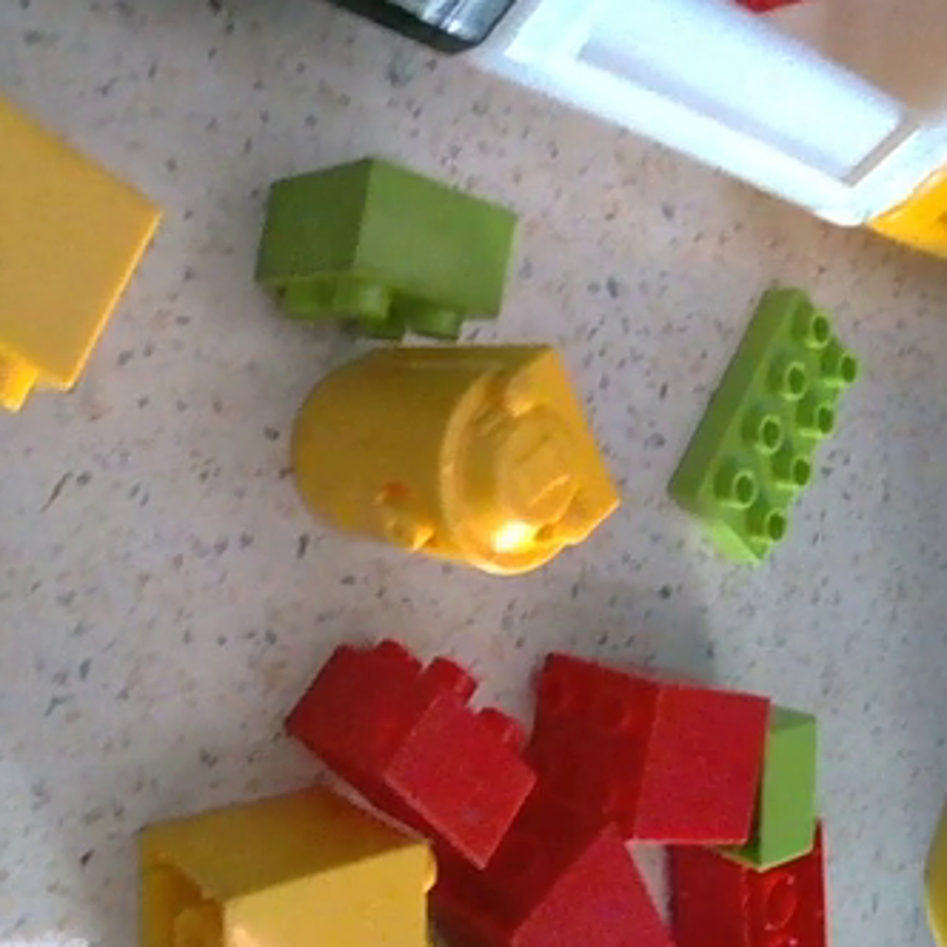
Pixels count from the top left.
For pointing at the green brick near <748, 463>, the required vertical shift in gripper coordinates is down.
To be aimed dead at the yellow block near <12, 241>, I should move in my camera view up.
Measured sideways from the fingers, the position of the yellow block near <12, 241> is 4.7 centimetres to the left.
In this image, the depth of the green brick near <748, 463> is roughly 26.7 centimetres.
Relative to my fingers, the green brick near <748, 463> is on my right.
